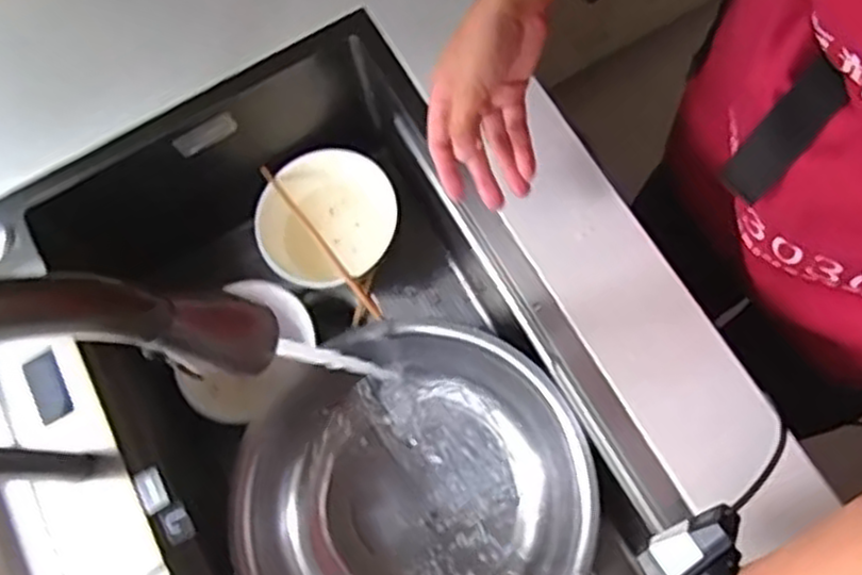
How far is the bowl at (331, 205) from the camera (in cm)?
87.1
